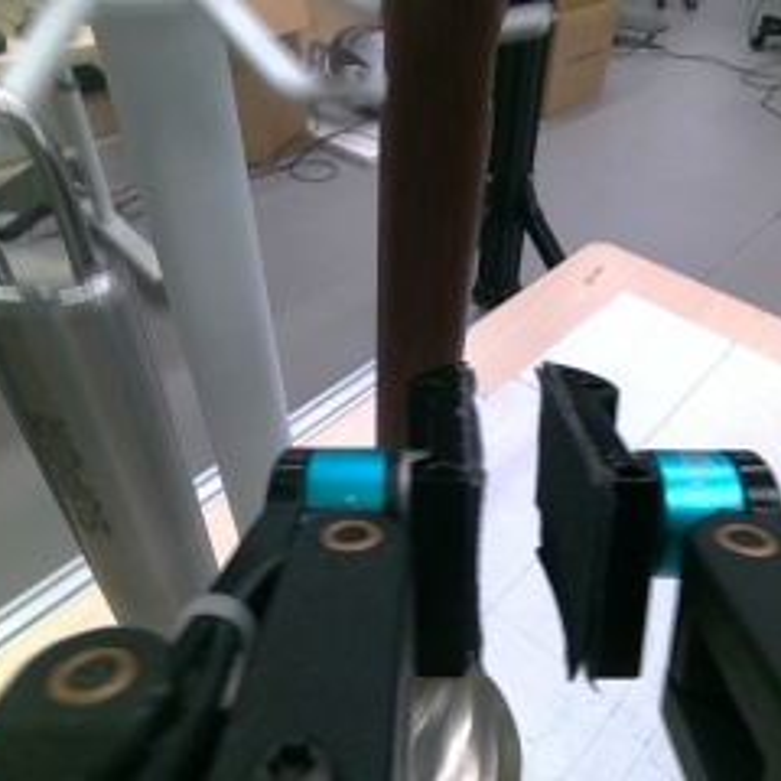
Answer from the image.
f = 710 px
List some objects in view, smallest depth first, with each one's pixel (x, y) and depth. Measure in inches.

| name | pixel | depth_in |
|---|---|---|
| cardboard box | [271, 125] | 88.9 |
| black cable | [304, 167] | 90.1 |
| cardboard box | [580, 53] | 103.0 |

